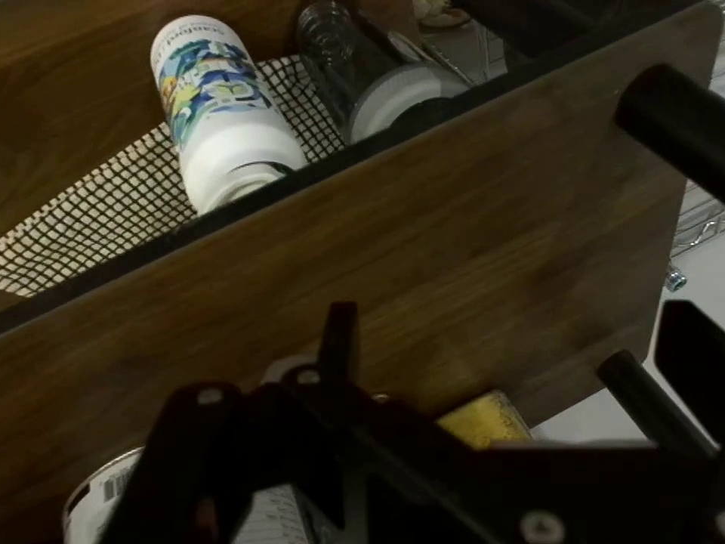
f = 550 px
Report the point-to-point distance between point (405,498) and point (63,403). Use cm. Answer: 17.7 centimetres
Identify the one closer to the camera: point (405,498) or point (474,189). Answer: point (405,498)
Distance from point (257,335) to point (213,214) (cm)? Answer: 5.8 centimetres
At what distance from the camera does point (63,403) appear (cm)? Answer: 21.5 centimetres
